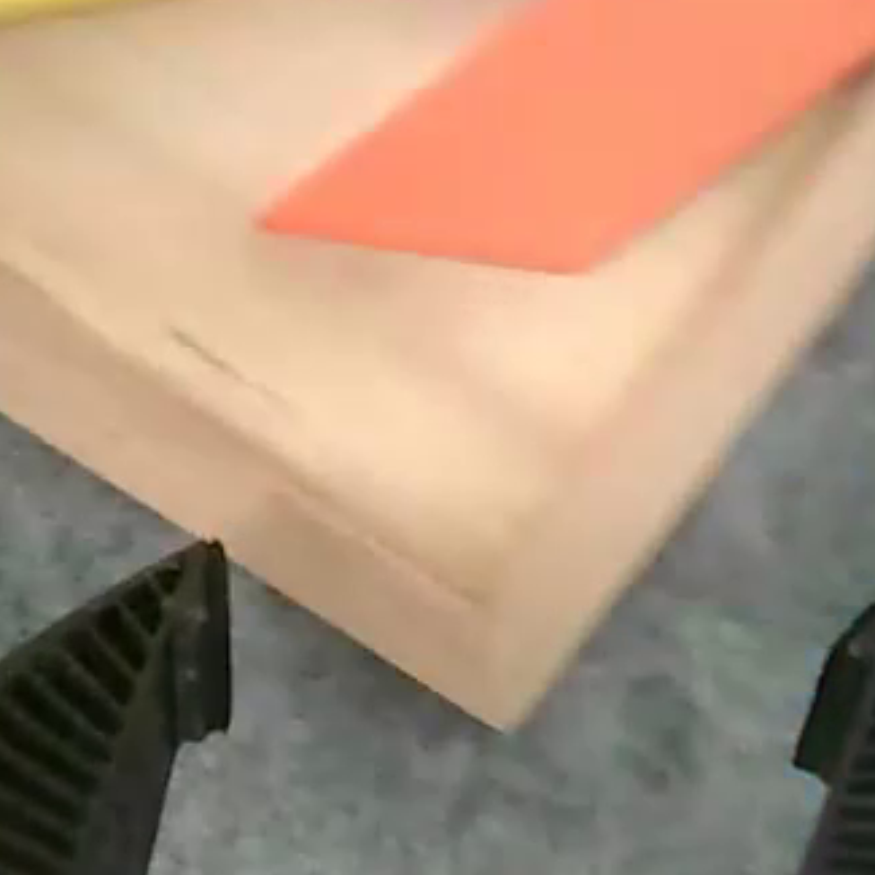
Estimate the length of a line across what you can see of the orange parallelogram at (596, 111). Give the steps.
Actual size ~ 2.7 cm
Edges: (526, 15), (671, 212)
Apparent size = sqrt((671 - 526)**2 + (212 - 15)**2) = 245 px
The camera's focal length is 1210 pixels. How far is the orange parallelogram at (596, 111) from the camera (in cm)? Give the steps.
Depth = focal length * actual size / apparent size = 1210 * 2.7 / 245 = 13.3 cm
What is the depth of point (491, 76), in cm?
12.9
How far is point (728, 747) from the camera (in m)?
0.150
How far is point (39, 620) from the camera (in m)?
0.141
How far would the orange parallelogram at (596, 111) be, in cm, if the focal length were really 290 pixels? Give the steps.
Depth = focal length * actual size / apparent size = 290 * 2.7 / 245 = 3.2 cm
